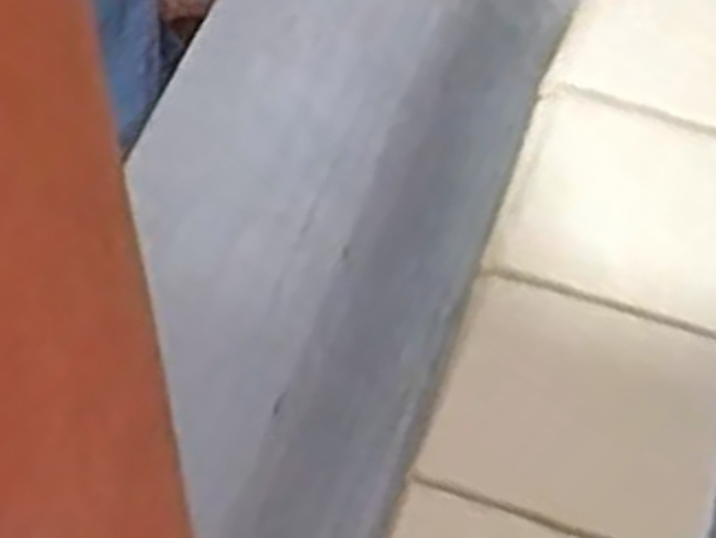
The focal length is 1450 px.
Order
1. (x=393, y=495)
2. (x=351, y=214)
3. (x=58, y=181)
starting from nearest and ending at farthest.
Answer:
(x=58, y=181)
(x=393, y=495)
(x=351, y=214)

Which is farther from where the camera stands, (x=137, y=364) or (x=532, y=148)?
(x=532, y=148)

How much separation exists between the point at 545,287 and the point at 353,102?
0.348ft

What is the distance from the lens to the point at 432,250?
468 mm

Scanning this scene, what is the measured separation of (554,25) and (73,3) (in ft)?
0.87

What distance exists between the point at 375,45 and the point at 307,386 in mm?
151

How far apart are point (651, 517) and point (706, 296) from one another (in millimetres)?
83

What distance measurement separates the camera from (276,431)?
0.43 meters

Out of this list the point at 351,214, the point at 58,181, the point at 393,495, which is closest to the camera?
the point at 58,181

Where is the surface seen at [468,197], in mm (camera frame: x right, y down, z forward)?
(36, -24, 485)

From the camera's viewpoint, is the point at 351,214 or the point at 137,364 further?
the point at 351,214

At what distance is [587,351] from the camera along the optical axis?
0.44 metres

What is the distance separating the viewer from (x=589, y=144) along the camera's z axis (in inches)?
19.45

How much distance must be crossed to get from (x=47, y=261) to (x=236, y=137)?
0.21 metres

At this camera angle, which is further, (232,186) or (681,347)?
(232,186)

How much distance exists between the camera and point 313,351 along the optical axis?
444mm

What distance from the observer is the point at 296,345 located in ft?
1.46

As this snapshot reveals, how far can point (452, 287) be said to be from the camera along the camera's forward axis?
0.46 m

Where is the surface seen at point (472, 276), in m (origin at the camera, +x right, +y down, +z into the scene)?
(0.036, 0.002, 0.457)

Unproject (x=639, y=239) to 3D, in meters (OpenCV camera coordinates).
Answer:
(0.089, -0.009, 0.467)

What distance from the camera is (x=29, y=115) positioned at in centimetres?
29.7

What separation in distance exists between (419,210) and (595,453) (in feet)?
0.35

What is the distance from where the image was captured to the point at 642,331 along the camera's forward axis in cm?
44.6
